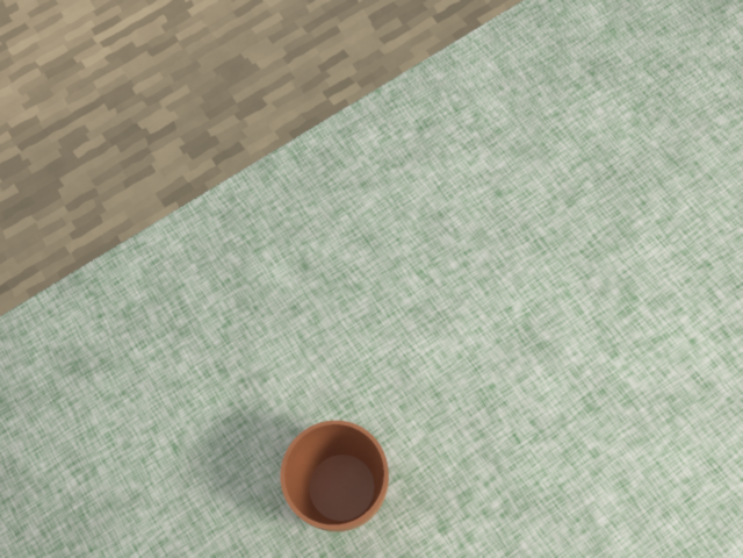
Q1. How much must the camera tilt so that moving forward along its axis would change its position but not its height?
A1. 69 degrees

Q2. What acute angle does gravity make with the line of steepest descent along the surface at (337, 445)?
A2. 16 degrees

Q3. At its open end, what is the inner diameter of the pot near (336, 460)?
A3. 11.0 centimetres

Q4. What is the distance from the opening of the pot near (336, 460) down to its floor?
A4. 9.9 centimetres

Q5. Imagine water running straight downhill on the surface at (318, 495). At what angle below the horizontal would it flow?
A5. 1 degree

